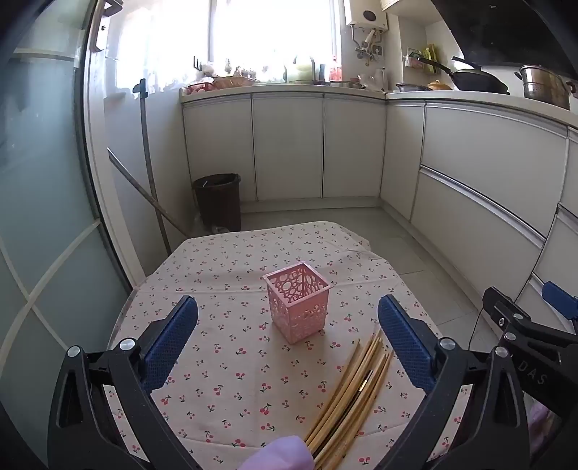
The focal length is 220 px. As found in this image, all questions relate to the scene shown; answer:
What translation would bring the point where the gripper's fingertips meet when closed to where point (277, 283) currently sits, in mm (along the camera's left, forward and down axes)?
(19, 219, 41)

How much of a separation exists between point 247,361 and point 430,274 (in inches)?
34.35

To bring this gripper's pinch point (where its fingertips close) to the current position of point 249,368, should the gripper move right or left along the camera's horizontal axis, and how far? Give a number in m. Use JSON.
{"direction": "left", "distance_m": 0.060}

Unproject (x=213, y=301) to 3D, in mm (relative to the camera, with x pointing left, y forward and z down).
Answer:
(152, 417, 131)

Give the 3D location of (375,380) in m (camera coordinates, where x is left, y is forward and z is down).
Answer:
(-0.126, 0.258, 0.211)

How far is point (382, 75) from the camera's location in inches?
51.69

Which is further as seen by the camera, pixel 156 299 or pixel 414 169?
pixel 414 169

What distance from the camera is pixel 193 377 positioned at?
0.268m

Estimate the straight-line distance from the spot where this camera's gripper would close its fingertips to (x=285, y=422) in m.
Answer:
0.225

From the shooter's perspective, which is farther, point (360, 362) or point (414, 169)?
point (414, 169)

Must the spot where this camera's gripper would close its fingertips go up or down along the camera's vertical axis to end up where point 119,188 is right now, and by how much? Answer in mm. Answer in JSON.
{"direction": "up", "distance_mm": 186}

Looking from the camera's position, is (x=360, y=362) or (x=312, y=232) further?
(x=312, y=232)

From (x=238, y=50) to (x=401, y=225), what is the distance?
6.019ft

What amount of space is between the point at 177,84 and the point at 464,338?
1733 millimetres

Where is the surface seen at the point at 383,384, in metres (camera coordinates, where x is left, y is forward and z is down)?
(-0.139, 0.254, 0.218)

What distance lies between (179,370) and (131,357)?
0.306 meters

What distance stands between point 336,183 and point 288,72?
3.129ft

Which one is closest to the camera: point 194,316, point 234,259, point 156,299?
point 194,316

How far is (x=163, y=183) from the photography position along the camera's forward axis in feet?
2.843

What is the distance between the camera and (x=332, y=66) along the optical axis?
1412 mm

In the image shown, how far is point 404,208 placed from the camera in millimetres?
1124

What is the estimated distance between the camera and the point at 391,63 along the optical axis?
4.069 ft

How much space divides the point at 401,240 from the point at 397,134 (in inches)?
23.71

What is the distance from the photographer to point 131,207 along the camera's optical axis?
24.42 inches

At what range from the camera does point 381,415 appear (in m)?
0.210

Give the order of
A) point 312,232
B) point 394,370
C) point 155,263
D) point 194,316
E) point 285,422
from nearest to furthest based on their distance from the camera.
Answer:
1. point 194,316
2. point 285,422
3. point 394,370
4. point 312,232
5. point 155,263

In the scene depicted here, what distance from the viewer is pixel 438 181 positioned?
804 millimetres
